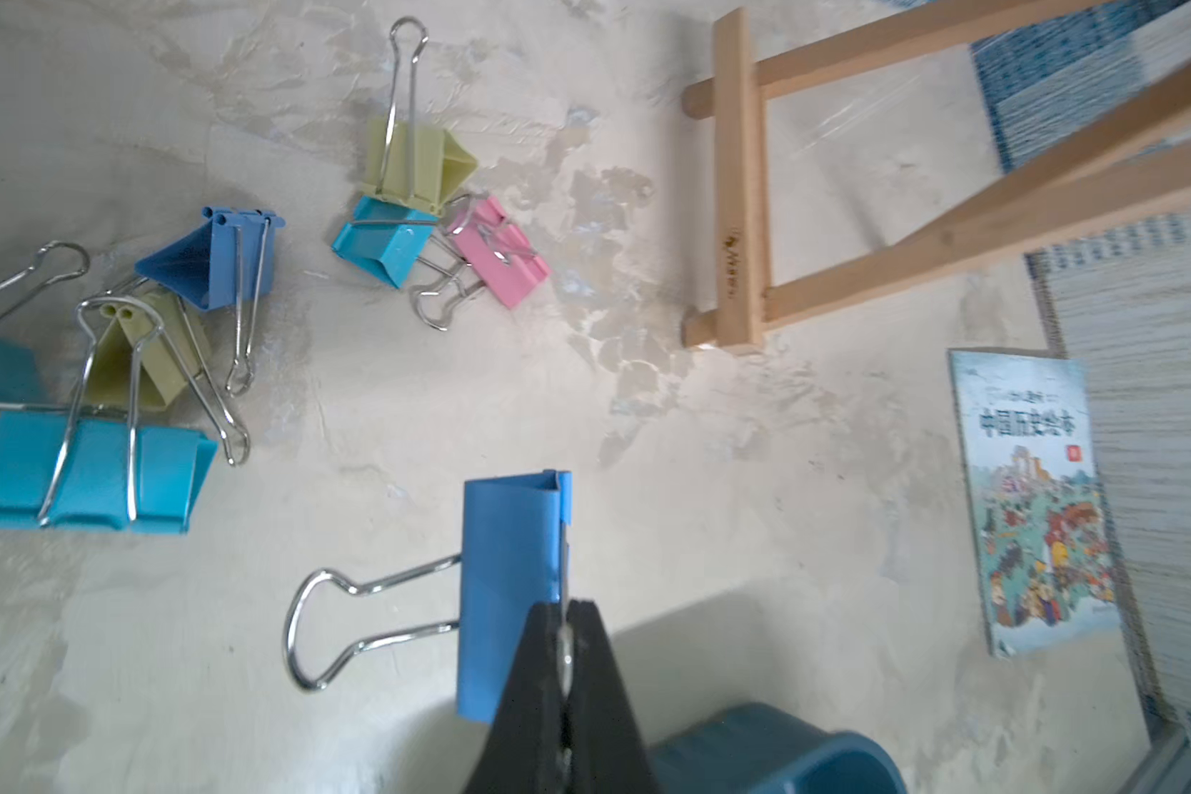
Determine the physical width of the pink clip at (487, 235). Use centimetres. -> 3.2 cm.
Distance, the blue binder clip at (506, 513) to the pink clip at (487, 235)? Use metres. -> 0.162 m.
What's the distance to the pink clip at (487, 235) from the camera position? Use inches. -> 9.4 in.
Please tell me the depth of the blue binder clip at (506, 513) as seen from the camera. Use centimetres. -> 10.6 cm.
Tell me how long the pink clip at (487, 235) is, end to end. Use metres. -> 0.049 m.
